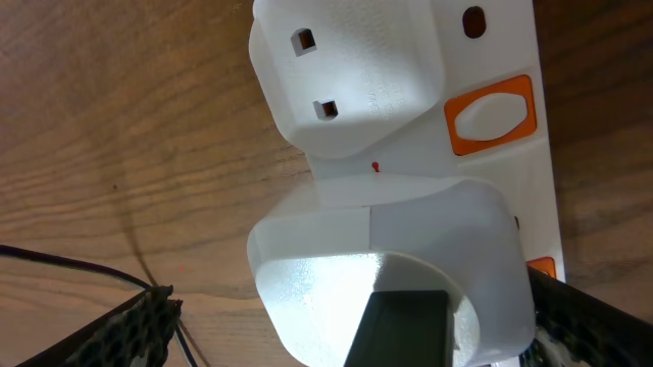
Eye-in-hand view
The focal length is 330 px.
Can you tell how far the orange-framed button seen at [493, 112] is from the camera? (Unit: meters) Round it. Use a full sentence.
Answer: The distance between the lens and the orange-framed button seen at [493, 112] is 0.08 meters.
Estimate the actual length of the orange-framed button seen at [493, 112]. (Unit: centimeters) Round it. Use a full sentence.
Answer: The longest measurement of the orange-framed button seen at [493, 112] is around 2 centimeters.
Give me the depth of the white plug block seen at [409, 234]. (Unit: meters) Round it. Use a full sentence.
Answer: The white plug block seen at [409, 234] lies at roughly 0.07 meters from the camera.
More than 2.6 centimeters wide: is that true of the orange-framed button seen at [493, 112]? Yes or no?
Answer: No.
